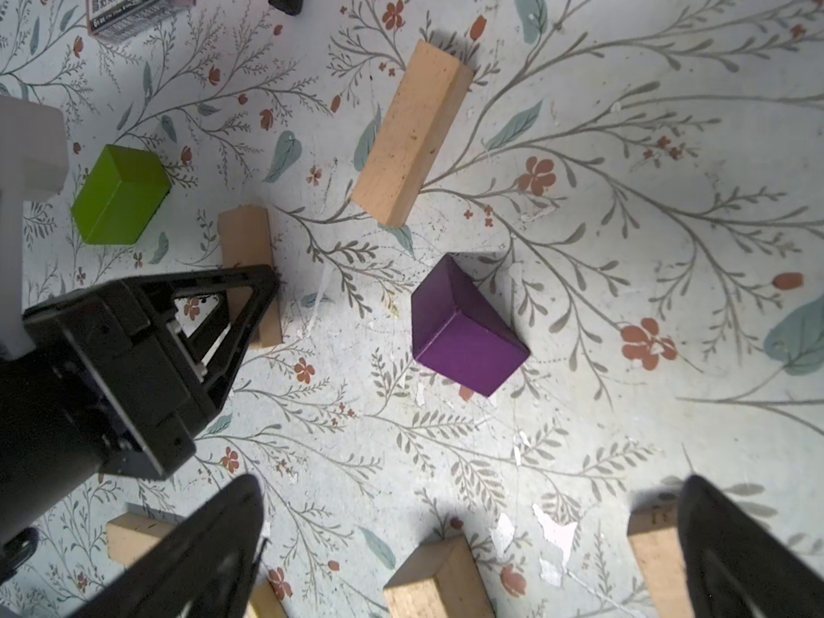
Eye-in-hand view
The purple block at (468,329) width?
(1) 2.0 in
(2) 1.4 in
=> 2
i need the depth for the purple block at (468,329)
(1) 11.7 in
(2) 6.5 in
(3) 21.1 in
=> 2
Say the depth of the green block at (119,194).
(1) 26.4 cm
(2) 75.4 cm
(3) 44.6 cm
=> 1
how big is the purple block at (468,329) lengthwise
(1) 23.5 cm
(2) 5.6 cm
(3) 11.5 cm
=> 2
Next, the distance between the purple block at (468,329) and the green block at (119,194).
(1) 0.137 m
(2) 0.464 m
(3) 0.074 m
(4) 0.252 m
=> 4
